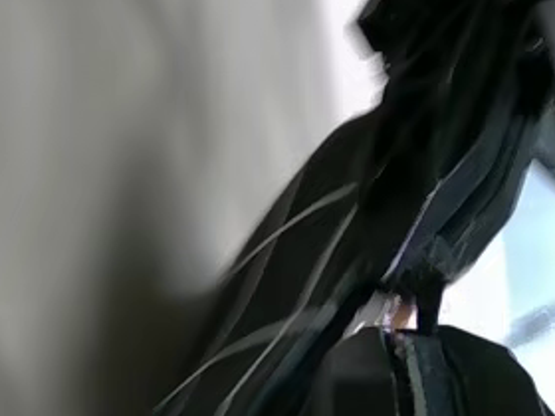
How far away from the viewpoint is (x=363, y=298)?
11.1 centimetres

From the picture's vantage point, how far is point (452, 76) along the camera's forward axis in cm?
15.5

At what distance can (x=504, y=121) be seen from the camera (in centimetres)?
15.5

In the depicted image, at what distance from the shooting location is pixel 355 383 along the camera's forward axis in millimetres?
74

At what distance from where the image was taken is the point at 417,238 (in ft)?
0.39

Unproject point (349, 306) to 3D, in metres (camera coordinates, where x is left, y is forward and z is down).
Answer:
(-0.010, 0.110, 0.014)

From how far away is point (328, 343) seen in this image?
105 millimetres

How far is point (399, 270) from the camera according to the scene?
115 mm

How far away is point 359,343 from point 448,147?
0.203 ft

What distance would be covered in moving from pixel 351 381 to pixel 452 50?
105mm

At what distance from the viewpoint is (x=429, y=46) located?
0.554ft

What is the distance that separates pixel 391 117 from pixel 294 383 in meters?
0.07

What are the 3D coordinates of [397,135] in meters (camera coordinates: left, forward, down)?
(-0.022, 0.145, -0.013)

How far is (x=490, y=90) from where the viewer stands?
0.505ft

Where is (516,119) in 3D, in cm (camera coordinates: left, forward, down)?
(-4.9, 16.0, -1.8)
